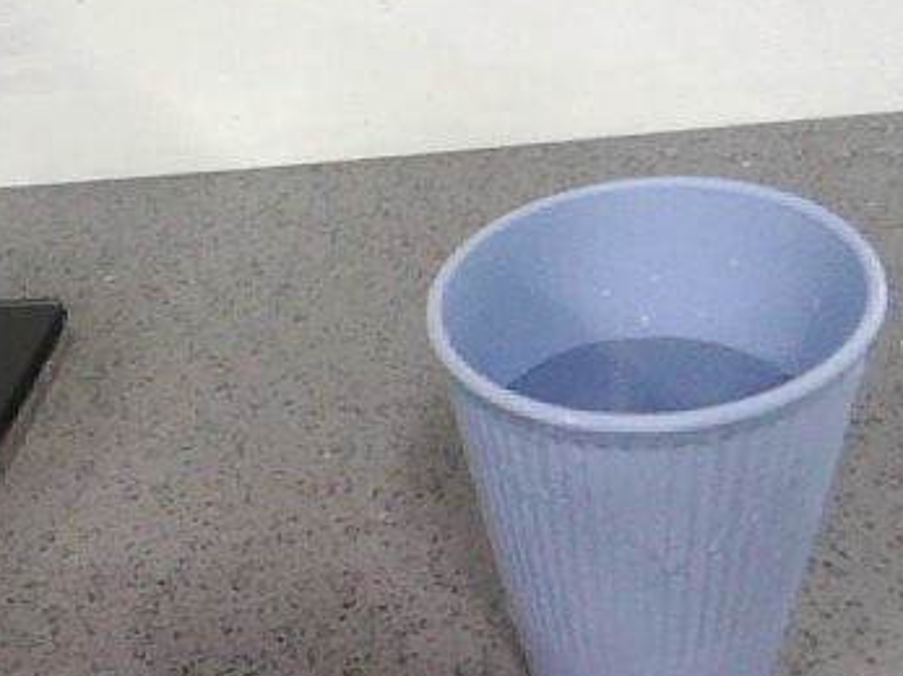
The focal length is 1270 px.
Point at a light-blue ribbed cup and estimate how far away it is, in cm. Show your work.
Pixel: (651, 534)
Edge pixels: (452, 389), (824, 505)
Size in the image = sqrt((824 - 452)^2 + (505 - 389)^2) = 390 px
Physical size: about 7.6 cm
Distance from the camera = focal length * physical size / size in the image = 1270 * 7.6 / 390 = 24.7 cm
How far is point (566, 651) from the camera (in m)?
0.273
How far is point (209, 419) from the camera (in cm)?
41.7
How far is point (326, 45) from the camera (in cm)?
49.7
